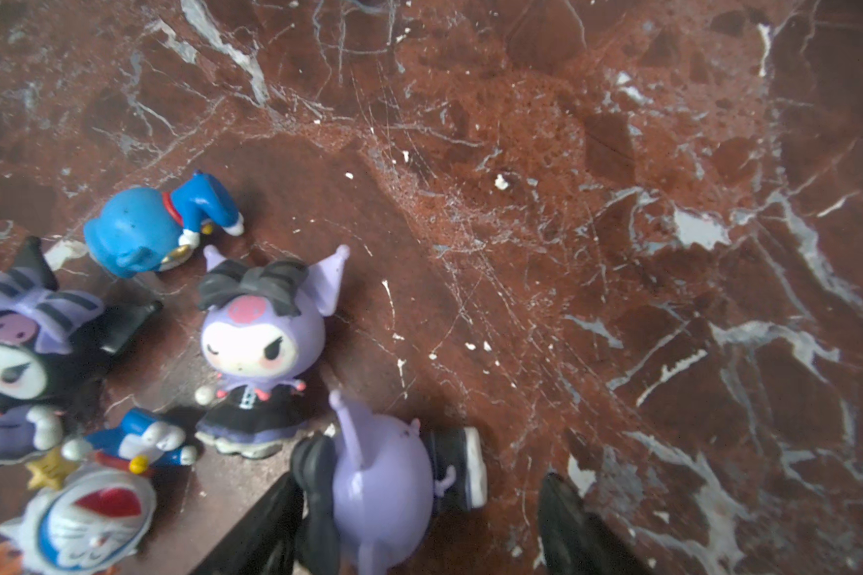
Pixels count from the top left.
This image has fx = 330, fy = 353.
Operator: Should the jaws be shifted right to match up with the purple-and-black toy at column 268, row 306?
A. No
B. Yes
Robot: A
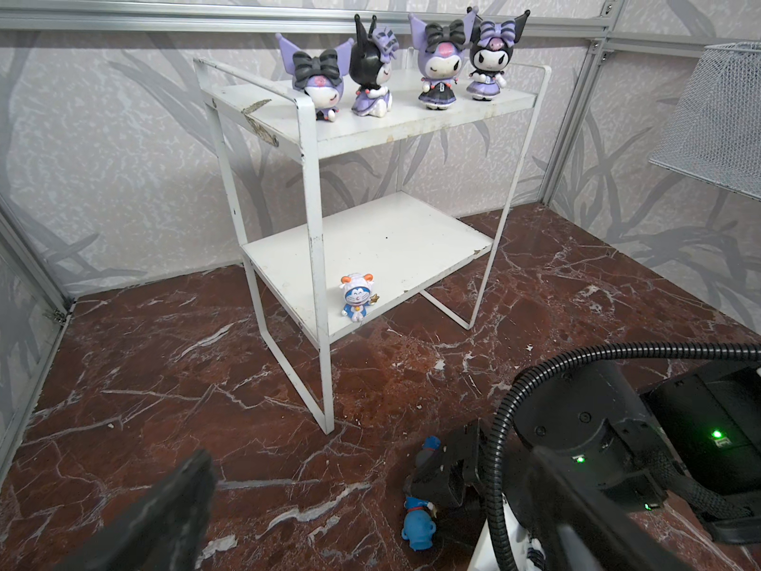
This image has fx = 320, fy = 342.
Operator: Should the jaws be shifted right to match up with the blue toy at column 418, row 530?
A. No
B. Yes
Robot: B
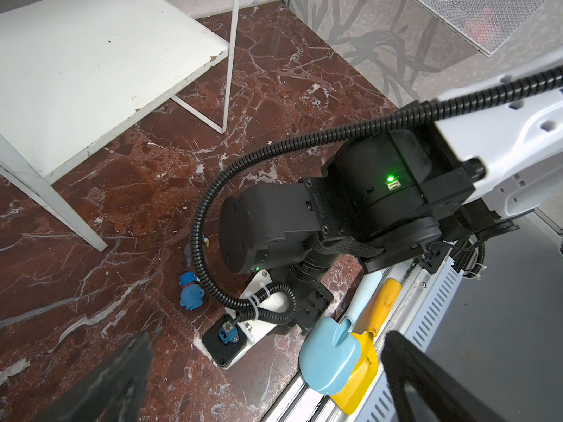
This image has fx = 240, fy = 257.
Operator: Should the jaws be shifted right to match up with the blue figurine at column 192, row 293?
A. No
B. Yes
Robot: A
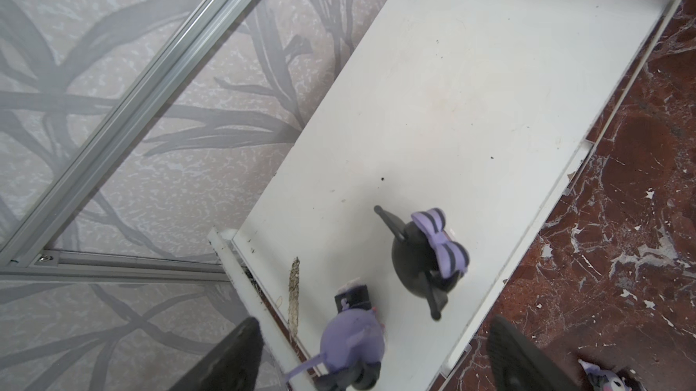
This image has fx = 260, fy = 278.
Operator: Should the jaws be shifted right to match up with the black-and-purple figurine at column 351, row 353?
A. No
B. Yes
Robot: A
